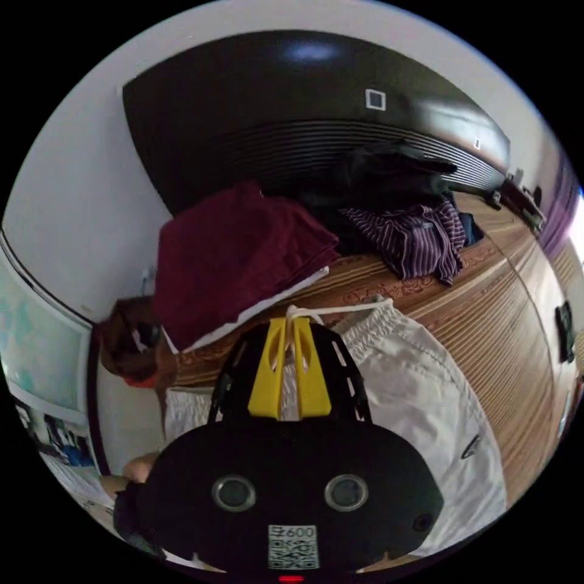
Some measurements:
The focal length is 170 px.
> What depth would a depth sensor at the camera report for the surface at (437, 297)? (Unit: millimeters)
~311 mm
> Can you measure the surface at (424, 281) to the surface at (313, 263)? (Unit: millimeters)
~289 mm
> Guess how far the surface at (438, 304) is from the lens. (Unit: millimeters)
~301 mm
> depth from camera for the surface at (313, 263)
(Unit: millimeters)
~289 mm
